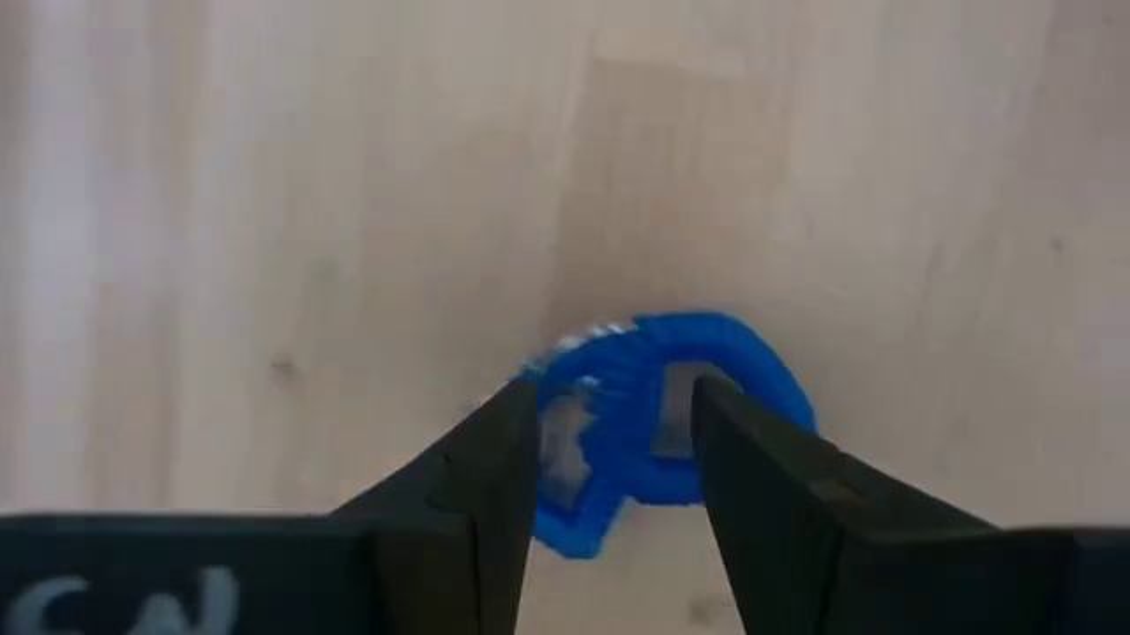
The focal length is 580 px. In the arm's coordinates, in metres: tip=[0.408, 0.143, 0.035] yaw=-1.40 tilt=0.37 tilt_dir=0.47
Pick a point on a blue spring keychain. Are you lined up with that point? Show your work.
Blue spring keychain: pixel (652, 408)
Going straight down, the gripper lands at: (621, 400)
Offset right in the picture: about 0.007 m
Offset up in the picture: about -0.001 m
Picture right, in the arm's axes = (cos(yaw), sin(yaw)) = (cos(-1.40), sin(-1.40)) = (0.170, -0.985)
Picture up, in the arm's axes = (-sin(yaw), cos(yaw)) = (0.985, 0.170)
Move = offset right * picture right + offset up * picture up = 0.007 * (0.170, -0.985) + (-0.001) * (0.985, 0.170) = (0.000, -0.007) m
Target = tip + move = (0.408, 0.143) + (0.000, -0.007) = (0.408, 0.136) m
Length of the move = sqrt(0.000^2 + (-0.007)^2) = 0.007 m
Lined up (within 0.02 m)? 0.007 < 0.02, so yes
